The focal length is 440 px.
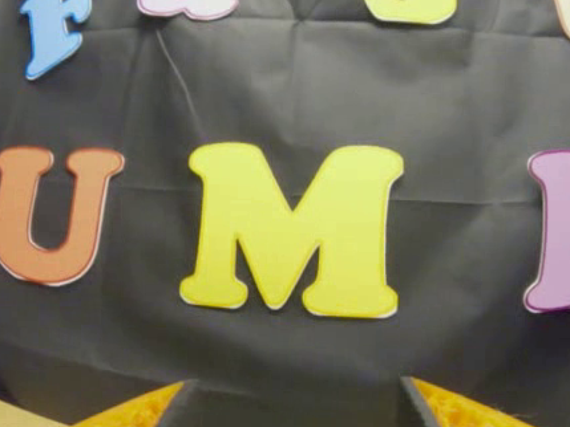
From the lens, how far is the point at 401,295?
63.9 cm

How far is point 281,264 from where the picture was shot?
67.1 centimetres

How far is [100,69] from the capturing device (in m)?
0.771

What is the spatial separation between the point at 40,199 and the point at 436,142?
2.433 feet

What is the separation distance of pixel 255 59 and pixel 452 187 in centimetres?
44.4

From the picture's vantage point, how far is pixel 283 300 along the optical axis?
66.1 cm

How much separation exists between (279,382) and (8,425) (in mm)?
569

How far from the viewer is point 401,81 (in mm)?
717

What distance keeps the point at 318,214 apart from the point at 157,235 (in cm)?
27.4

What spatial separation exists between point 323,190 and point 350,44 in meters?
0.335

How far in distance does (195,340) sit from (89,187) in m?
0.362

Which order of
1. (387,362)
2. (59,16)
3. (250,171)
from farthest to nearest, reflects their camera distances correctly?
(59,16) → (250,171) → (387,362)

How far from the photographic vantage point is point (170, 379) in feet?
2.159

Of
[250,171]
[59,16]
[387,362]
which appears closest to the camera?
[387,362]

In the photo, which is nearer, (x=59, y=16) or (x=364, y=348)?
(x=364, y=348)

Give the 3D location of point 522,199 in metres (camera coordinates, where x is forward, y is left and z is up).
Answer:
(0.627, -0.395, 0.024)

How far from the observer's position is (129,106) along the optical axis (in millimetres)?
751

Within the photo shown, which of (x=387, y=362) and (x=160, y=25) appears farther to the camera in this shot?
(x=160, y=25)

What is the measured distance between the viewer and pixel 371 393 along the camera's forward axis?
2.045ft

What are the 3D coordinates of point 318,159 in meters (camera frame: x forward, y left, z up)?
(0.699, -0.055, 0.101)

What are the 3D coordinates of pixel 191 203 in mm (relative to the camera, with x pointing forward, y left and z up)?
(707, 157, 19)

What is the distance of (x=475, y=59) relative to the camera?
0.705 meters
